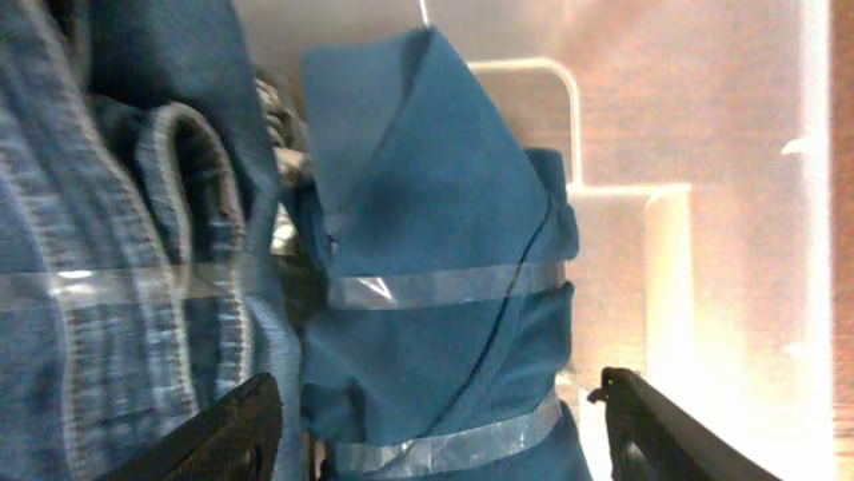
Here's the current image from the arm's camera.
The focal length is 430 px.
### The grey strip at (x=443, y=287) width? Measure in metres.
0.012

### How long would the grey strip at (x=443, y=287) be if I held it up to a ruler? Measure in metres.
0.100

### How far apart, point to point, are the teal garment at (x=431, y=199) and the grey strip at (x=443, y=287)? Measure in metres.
0.034

